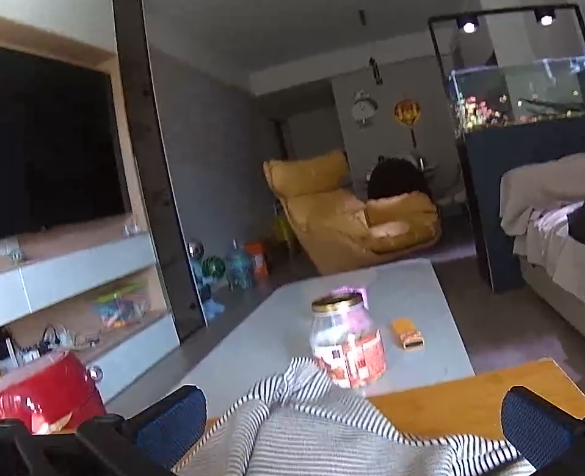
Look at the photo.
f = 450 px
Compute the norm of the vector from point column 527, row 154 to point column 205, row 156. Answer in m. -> Somewhere around 2.979m.
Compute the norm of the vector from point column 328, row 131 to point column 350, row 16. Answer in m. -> Somewhere around 1.871m.
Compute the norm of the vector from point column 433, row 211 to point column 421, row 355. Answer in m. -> Somewhere around 1.842m.
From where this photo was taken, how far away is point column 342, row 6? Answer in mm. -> I'd estimate 4154mm.
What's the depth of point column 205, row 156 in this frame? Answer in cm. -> Close to 426.7cm.
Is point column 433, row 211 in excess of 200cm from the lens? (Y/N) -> Y
